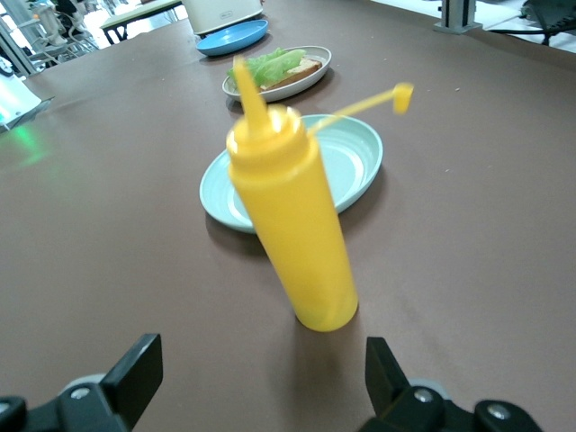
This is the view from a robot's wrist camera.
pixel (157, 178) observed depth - 48.5 cm.
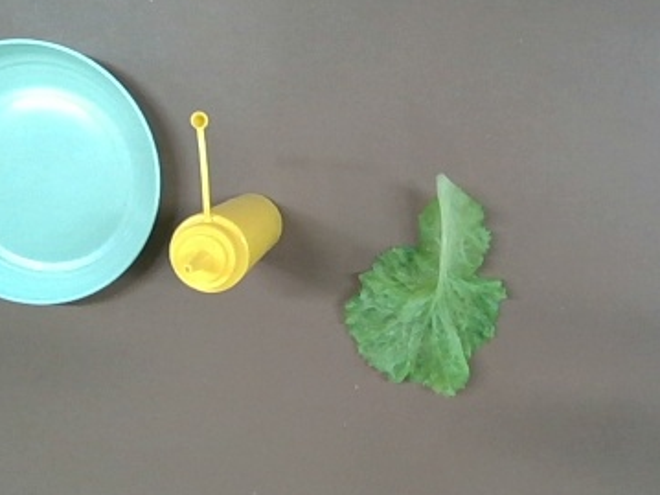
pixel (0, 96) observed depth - 55.8 cm.
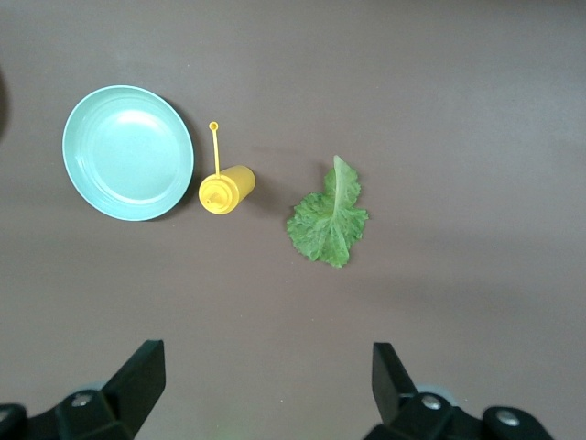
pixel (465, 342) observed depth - 59.6 cm.
